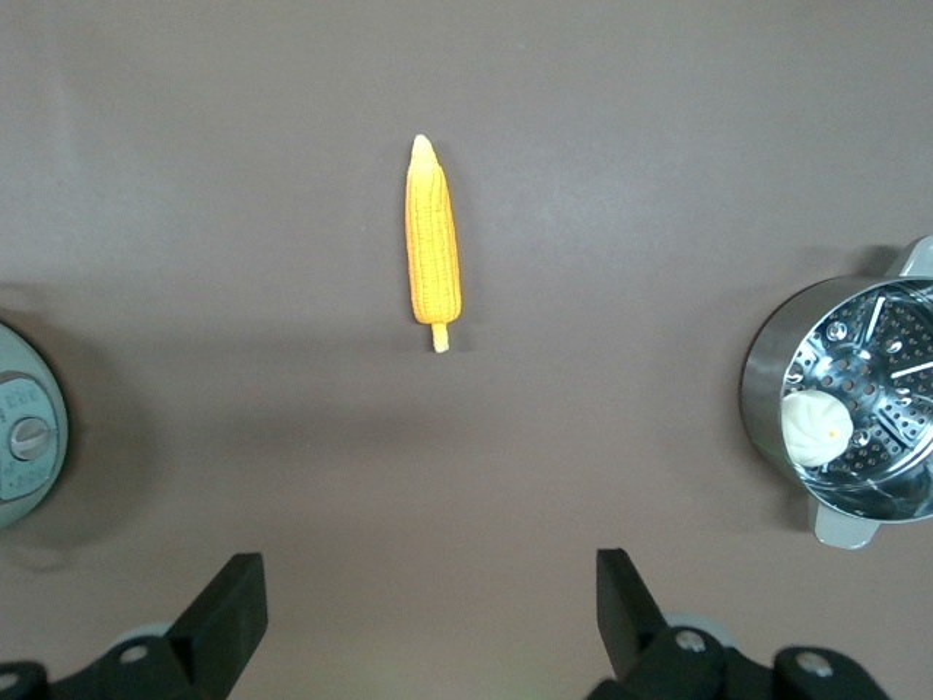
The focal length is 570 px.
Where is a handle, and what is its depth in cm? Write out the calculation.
Position in the image: (840, 531)
Edge pixels: (811, 517), (870, 539)
Apparent size = √((870 - 811)² + (539 - 517)²) = 63 px
True size ≈ 6.1 cm
Depth = focal length · true size / apparent size = 570 · 6.1 / 63 = 55.2 cm
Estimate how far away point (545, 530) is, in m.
0.624
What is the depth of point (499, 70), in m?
0.543
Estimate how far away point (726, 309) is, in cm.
58.0
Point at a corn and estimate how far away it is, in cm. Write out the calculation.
Position in the image: (432, 263)
Edge pixels: (422, 135), (440, 352)
Apparent size = √((440 - 422)² + (352 - 135)²) = 218 px
True size ≈ 20.9 cm
Depth = focal length · true size / apparent size = 570 · 20.9 / 218 = 54.6 cm
